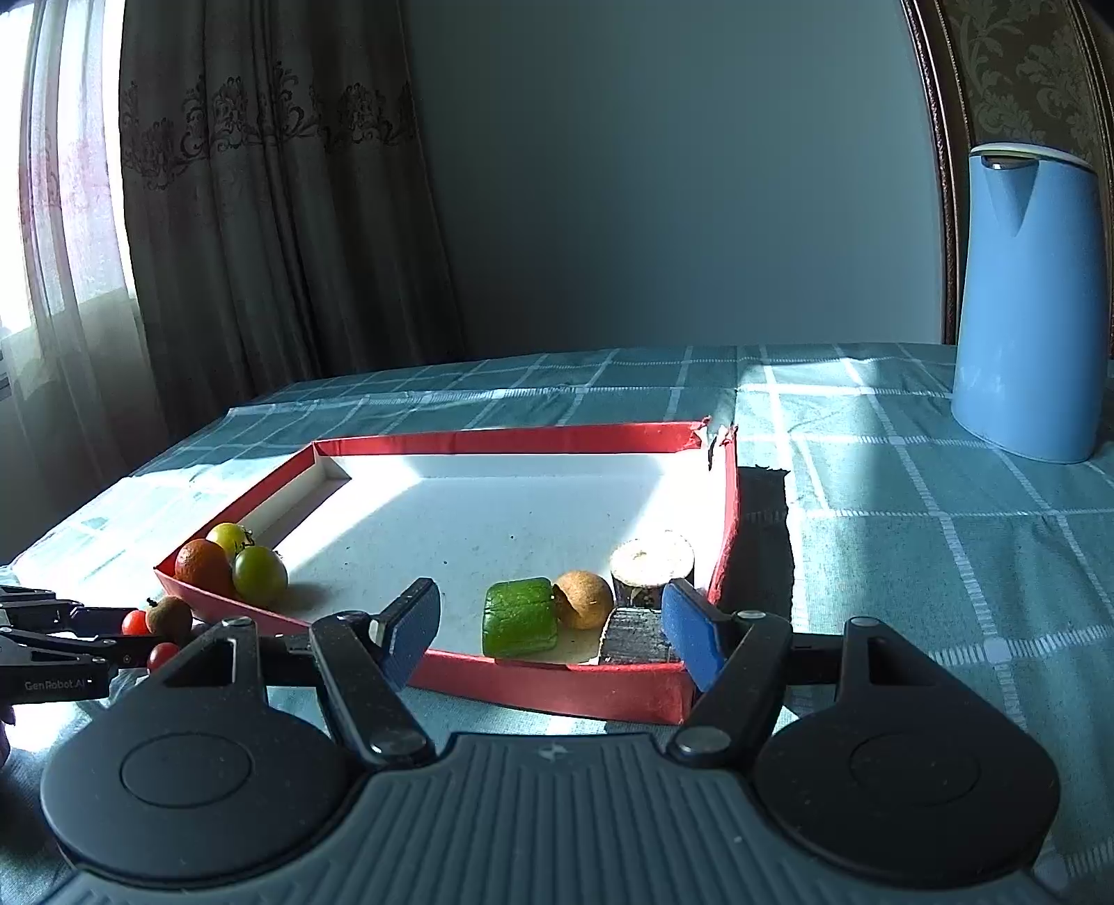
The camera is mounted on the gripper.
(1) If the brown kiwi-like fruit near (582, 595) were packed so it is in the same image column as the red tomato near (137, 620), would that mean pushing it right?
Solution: No
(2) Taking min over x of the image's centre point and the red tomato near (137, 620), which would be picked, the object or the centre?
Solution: The object
